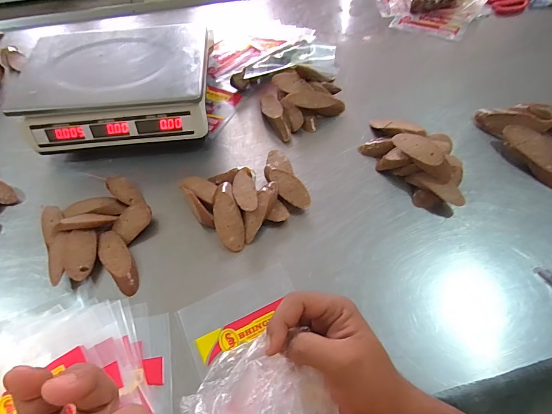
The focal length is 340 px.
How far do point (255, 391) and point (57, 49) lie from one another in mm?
714

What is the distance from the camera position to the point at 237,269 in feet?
1.553

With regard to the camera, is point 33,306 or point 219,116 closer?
point 33,306

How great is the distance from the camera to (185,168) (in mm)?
614

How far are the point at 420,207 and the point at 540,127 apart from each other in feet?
0.739

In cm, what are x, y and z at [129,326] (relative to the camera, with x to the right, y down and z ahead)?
(-18.9, 15.4, 42.3)

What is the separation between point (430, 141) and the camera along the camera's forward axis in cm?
52.6

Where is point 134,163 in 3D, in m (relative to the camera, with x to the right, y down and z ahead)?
(-0.258, -0.078, 0.615)

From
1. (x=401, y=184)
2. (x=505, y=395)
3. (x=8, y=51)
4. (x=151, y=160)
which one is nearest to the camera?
(x=505, y=395)

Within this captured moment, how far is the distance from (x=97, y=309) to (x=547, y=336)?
566 millimetres

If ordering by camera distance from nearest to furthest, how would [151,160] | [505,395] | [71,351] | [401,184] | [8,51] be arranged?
1. [505,395]
2. [71,351]
3. [401,184]
4. [151,160]
5. [8,51]

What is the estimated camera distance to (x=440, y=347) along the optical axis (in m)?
0.410

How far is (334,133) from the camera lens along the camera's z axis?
62.8 centimetres

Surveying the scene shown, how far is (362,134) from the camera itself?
2.026 feet

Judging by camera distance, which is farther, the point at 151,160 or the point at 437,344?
the point at 151,160

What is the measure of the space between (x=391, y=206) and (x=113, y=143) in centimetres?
47.8

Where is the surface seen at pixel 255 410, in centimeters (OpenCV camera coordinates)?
(-1.6, 15.8, 25.7)

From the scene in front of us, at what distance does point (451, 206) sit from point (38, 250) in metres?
0.626

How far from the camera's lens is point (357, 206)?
516 mm

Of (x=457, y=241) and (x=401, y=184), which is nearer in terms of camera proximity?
(x=457, y=241)

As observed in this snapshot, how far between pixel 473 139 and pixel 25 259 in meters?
0.740

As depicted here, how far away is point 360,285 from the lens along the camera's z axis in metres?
0.451

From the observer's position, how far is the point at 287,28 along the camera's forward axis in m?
0.828
